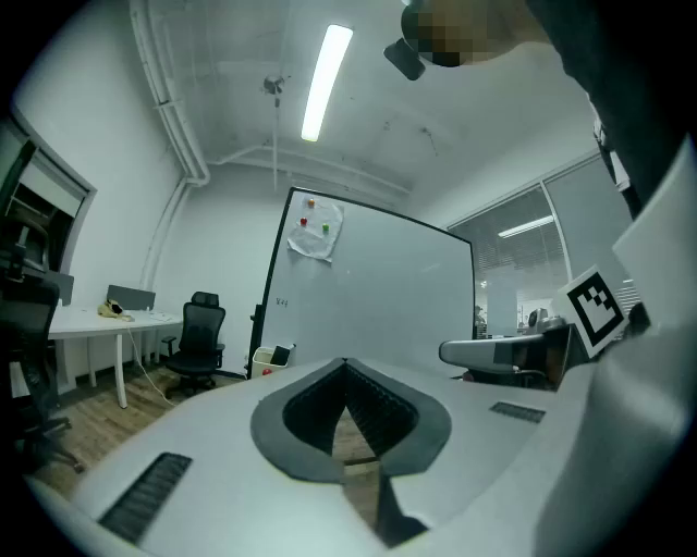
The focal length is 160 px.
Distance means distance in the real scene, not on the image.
The distance separating the spot at pixel x=461, y=334 and the spot at pixel x=401, y=393 is roughly 108.0 cm.
The camera sees the spot at pixel x=387, y=133 at a depth of 190.1 cm.
Between the spot at pixel x=382, y=419 and the spot at pixel x=461, y=334, the one lying at greater depth is the spot at pixel x=461, y=334.
Between the spot at pixel x=401, y=393 and the spot at pixel x=268, y=236, the one that lies farther from the camera is the spot at pixel x=268, y=236.
